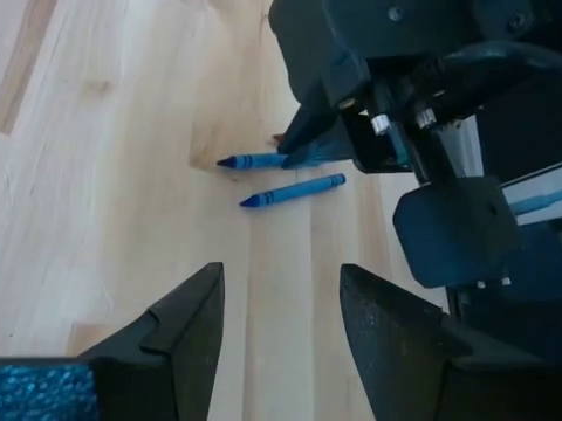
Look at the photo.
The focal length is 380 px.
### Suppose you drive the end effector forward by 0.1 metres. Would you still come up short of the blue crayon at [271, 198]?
yep

